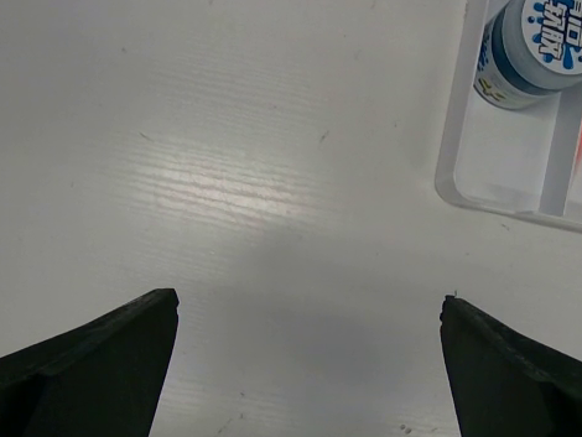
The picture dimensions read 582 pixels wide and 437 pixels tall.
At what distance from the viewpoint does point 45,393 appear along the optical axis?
0.083 m

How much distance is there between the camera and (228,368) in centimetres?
32.5

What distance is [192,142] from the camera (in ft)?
1.075

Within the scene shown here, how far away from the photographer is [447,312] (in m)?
0.135

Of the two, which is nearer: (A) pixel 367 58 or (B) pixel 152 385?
(B) pixel 152 385

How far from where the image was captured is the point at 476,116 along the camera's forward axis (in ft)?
1.094

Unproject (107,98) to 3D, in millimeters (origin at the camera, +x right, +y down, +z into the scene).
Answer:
(-118, -77, 326)

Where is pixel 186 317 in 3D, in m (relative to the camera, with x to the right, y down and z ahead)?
(-0.069, 0.066, 0.325)

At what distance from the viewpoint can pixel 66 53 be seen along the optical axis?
0.326 m

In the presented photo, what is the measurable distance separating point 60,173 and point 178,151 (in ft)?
0.251

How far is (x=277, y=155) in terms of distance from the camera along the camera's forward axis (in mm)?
330

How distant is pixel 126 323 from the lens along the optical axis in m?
0.116

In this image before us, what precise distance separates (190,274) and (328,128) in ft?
0.441

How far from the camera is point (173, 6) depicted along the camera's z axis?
32.9 cm

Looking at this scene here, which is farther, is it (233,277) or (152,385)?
(233,277)

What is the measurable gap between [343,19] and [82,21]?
0.554ft

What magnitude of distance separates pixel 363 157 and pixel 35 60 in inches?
8.64

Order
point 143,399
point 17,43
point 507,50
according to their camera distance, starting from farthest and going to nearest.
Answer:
point 17,43 > point 507,50 > point 143,399

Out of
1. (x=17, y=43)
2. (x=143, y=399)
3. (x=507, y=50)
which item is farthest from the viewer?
(x=17, y=43)

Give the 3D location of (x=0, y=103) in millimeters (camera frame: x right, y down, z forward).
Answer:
(-183, -72, 323)

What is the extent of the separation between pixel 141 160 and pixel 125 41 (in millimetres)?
77

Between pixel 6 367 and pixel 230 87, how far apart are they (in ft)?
0.876

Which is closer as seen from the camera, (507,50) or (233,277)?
(507,50)
